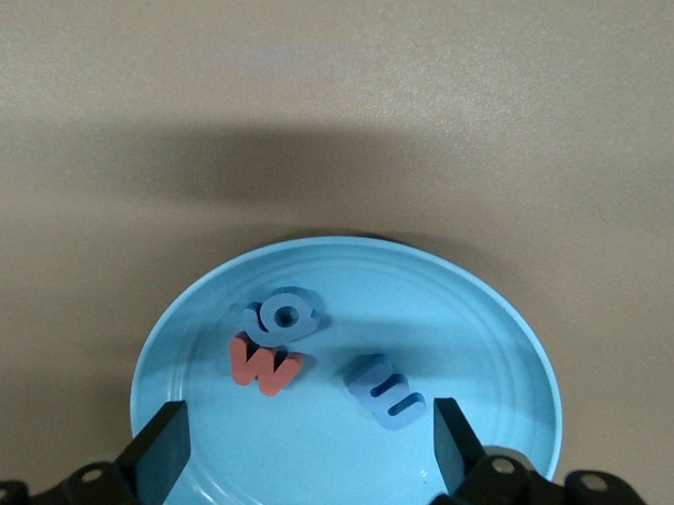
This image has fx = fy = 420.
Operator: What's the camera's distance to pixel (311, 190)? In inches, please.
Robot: I'd say 7.2in.
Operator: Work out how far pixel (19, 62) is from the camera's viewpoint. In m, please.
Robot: It's about 0.175m away.
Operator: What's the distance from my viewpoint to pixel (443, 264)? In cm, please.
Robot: Pixel (443, 264) sits about 16.3cm away.
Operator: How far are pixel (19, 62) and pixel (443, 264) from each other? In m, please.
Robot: Approximately 0.196m.
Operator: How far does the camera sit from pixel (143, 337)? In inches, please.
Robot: 8.2in.
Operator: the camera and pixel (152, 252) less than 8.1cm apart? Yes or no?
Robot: no
